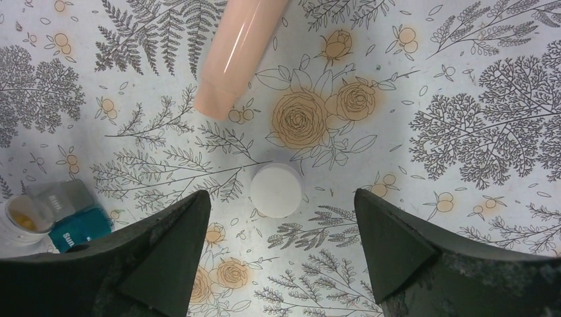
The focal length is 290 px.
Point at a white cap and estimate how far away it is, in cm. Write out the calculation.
Pixel: (275, 191)
Edge pixels: (276, 163), (276, 217)
Apparent size = 217 - 163 = 54 px
True size ≈ 4.0 cm
Distance = focal length * true size / apparent size = 290 * 4.0 / 54 = 21.5 cm
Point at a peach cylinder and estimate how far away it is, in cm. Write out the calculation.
Pixel: (252, 16)
Edge pixels: (212, 42), (258, 63)
Apparent size = sqrt((258 - 212)^2 + (63 - 42)^2) = 51 px
True size ≈ 3.1 cm
Distance = focal length * true size / apparent size = 290 * 3.1 / 51 = 17.6 cm
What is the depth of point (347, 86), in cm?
19.7
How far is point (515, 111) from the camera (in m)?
0.185
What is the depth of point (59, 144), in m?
0.240
